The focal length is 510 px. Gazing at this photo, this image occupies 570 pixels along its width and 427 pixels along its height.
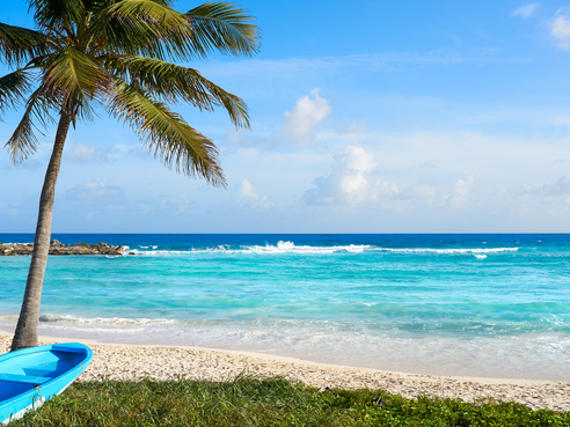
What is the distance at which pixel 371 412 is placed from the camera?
6990 mm

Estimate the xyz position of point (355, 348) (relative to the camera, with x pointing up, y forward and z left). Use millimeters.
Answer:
(-3397, 13129, -1744)

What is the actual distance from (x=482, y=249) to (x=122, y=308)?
197ft

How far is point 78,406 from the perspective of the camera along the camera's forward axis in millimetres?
5851

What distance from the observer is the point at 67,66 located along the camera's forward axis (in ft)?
23.7

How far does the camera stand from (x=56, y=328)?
15341 mm

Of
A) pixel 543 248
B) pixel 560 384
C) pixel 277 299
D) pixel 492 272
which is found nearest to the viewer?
pixel 560 384

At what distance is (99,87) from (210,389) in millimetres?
4802

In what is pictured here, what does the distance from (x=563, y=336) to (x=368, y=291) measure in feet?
36.8

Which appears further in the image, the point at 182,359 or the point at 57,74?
the point at 182,359

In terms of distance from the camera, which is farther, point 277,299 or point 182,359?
point 277,299

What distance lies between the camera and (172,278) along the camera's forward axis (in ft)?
103

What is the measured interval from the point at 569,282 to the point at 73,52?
2935 cm

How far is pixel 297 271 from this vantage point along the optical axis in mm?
37344

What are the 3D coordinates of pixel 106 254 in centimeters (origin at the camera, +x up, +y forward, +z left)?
(-467, 5865, 2075)

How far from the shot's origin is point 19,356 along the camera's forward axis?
23.7 feet

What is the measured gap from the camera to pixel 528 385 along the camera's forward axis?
378 inches

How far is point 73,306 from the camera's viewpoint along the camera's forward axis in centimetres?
2014

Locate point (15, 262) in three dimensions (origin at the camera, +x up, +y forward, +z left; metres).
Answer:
(-4.37, 45.34, 24.26)

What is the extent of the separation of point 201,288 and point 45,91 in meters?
19.6

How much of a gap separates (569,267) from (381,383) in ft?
119

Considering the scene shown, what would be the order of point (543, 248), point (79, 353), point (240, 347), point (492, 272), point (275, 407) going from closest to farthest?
point (275, 407), point (79, 353), point (240, 347), point (492, 272), point (543, 248)

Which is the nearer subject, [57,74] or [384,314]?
[57,74]
